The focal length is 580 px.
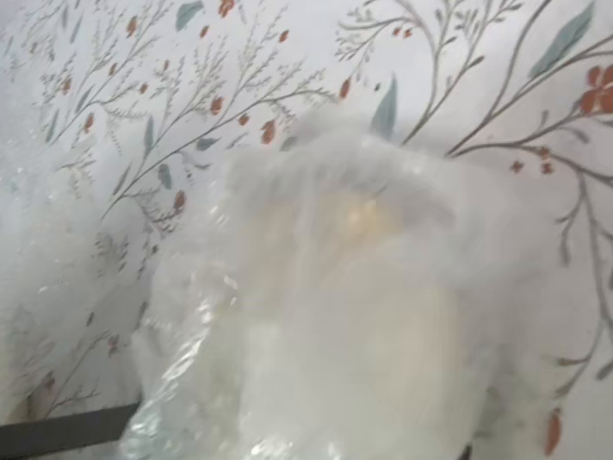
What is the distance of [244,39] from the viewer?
32.3 cm

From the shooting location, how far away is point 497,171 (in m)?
0.182

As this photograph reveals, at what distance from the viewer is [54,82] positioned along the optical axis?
550 millimetres

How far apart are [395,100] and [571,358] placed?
0.116 m

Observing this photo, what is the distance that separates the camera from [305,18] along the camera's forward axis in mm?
284

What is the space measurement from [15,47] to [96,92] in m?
0.262

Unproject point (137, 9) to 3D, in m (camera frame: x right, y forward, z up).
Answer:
(-0.117, 0.443, 0.150)

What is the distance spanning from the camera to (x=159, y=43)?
0.404 metres

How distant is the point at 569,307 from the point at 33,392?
0.388 metres

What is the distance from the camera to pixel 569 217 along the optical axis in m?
0.160

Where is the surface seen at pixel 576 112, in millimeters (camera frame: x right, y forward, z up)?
(83, 163, 34)

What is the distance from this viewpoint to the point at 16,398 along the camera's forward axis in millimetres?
461

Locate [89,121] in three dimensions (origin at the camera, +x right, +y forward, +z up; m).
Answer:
(-0.155, 0.469, 0.078)

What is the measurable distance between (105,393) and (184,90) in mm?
168

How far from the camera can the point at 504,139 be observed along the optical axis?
18.2cm

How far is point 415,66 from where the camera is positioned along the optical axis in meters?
0.220

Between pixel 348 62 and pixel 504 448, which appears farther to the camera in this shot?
pixel 348 62

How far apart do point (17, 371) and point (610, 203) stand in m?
0.437

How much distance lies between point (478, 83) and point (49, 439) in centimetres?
19.9
